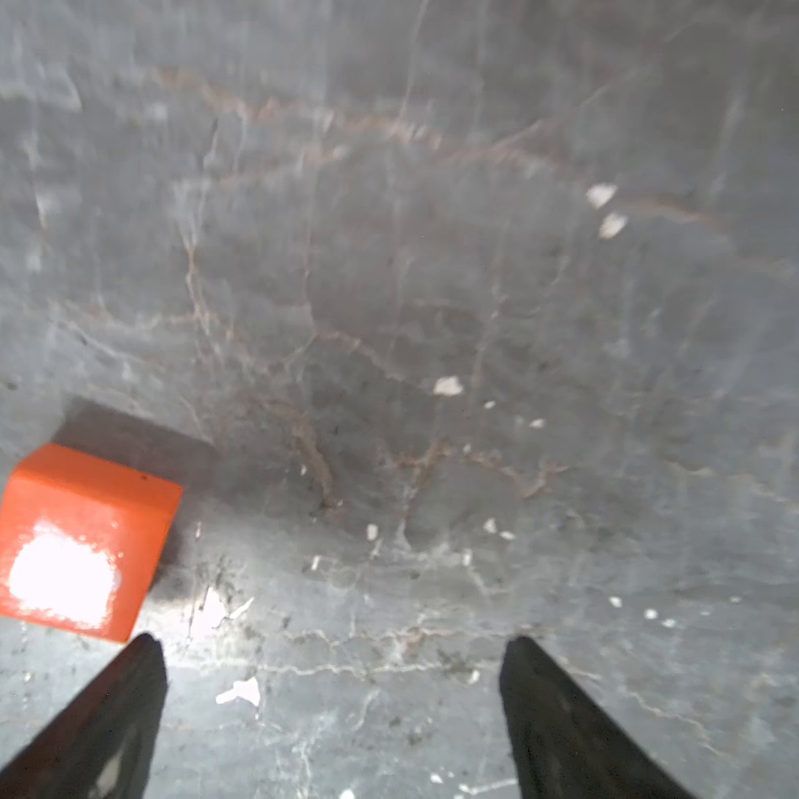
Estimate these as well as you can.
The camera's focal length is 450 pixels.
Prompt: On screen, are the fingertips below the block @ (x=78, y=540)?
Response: yes

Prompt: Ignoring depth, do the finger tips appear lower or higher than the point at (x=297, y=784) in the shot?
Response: higher

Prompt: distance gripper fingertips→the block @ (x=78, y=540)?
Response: approx. 5.7 centimeters

